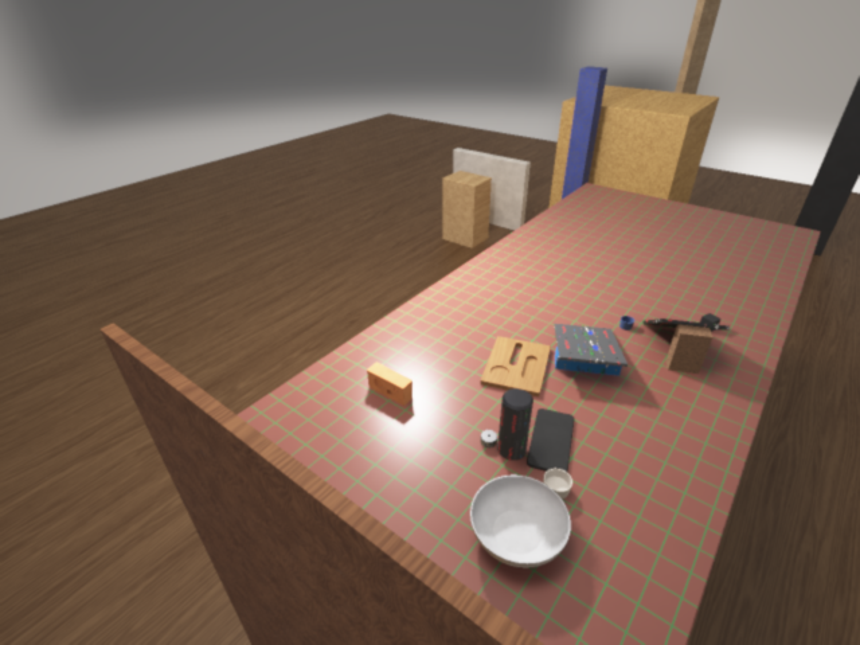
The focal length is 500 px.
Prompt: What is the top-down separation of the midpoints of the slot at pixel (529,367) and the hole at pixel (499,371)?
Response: approximately 0.069 m

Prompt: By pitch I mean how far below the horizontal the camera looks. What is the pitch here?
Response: approximately 35 deg

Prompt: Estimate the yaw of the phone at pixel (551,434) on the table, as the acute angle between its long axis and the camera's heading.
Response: approximately 19 deg

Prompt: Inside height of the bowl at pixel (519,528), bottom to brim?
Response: approximately 0.041 m

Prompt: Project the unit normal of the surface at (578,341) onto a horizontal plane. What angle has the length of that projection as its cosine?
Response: approximately 75 deg

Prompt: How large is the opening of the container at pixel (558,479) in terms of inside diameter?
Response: approximately 0.044 m

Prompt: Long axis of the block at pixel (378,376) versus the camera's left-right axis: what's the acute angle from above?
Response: approximately 36 deg

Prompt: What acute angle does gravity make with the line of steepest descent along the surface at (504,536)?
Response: approximately 89 deg

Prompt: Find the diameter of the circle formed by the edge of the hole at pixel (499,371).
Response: approximately 0.042 m

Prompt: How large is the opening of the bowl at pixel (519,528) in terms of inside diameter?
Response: approximately 0.147 m

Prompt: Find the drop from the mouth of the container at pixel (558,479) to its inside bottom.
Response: approximately 0.018 m

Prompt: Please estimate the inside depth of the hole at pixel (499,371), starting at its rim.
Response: approximately 0.004 m

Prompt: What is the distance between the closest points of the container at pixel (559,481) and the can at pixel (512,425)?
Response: approximately 0.057 m

